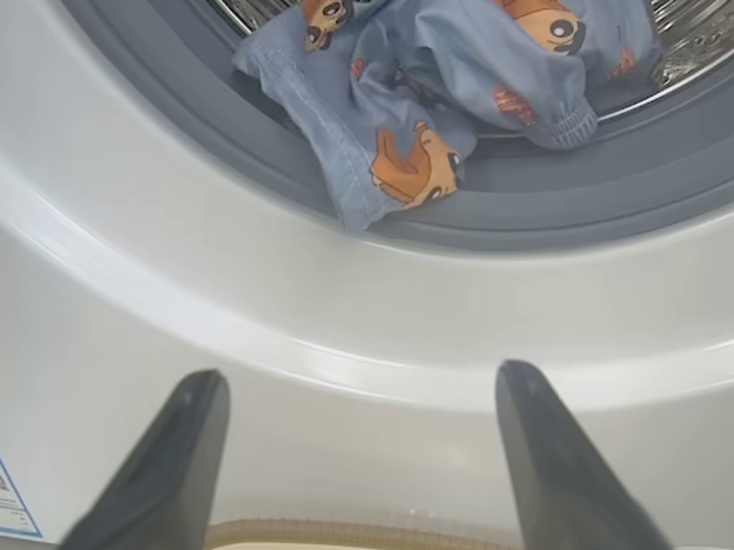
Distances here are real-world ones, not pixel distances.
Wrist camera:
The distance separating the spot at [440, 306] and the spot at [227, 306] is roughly 92 mm.
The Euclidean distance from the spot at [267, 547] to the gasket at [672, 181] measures 253 mm.
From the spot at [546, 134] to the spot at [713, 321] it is 103 mm.
